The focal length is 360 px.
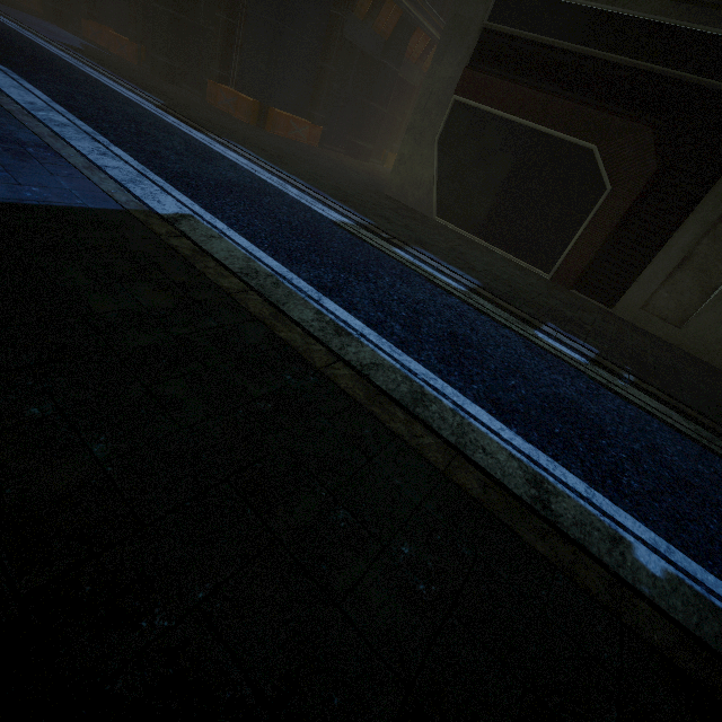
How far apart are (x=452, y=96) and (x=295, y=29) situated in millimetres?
7914

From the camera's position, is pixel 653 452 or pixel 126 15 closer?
pixel 653 452

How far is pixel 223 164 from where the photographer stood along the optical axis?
25.6 feet

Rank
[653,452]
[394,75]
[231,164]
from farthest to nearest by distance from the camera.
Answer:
[394,75] → [231,164] → [653,452]

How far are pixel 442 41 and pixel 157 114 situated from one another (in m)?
8.30

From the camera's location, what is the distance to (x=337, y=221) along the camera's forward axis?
7289mm

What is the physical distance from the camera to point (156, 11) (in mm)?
15570

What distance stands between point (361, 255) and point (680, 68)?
869cm

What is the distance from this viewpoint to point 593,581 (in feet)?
7.32

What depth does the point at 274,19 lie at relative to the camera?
13398 millimetres

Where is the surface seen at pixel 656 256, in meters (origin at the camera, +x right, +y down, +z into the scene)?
(7.32, -2.59, 8.96)

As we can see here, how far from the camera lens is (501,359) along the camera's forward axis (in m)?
4.58

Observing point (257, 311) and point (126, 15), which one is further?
point (126, 15)

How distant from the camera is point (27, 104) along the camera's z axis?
6.26 metres

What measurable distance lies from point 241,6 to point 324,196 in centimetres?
1195

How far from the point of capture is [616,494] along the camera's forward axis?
3.10m

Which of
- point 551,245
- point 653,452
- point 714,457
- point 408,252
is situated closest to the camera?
point 653,452

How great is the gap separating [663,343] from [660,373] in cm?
316

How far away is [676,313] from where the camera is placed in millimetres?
8945

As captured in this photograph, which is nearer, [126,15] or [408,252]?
[408,252]

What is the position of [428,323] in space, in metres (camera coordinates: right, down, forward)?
(0.87, -0.49, 4.68)

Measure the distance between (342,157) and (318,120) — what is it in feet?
6.11

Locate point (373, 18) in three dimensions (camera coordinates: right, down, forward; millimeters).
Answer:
(546, -14404, 15188)
